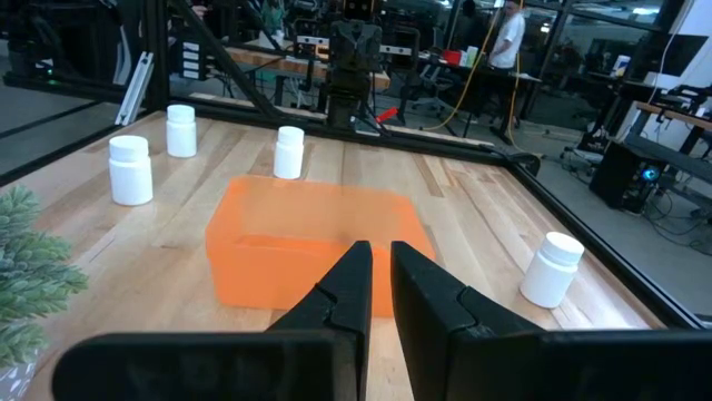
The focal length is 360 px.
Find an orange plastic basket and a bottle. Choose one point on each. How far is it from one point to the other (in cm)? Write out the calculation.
Orange plastic basket: pixel (285, 226), depth ≈ 39.8 cm
Bottle: pixel (129, 160), depth ≈ 38.1 cm
Offset across the image ≈ 17.7 cm
Depth offset = 39.8 − 38.1 = 1.7 cm
Straight-line distance = √(offset across the image² + depth offset²) = √(17.7² + 1.7²) = 17.8 cm
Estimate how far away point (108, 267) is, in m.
0.314
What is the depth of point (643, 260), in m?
2.384
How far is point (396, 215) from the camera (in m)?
0.398
